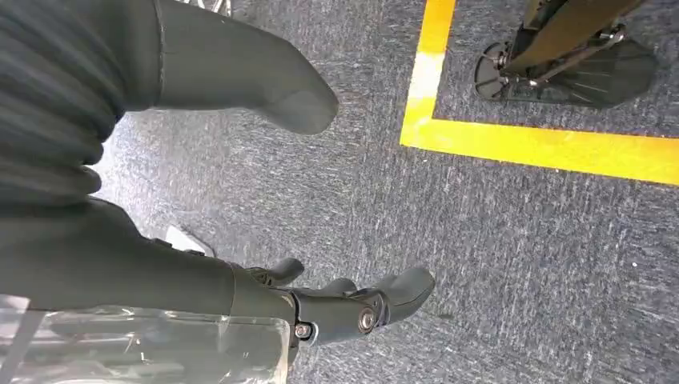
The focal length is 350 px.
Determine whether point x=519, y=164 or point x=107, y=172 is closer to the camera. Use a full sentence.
Out of point x=519, y=164 and point x=107, y=172, closest to the camera is point x=519, y=164.
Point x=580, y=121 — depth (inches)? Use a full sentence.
Point x=580, y=121 has a depth from the camera of 17.8 inches.
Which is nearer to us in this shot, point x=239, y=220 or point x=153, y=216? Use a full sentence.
In this photo, of point x=239, y=220 and point x=153, y=216, the one closer to the camera is point x=239, y=220.
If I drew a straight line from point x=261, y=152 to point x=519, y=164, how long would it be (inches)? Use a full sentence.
The straight-line distance between point x=261, y=152 and point x=519, y=164 is 22.0 inches.
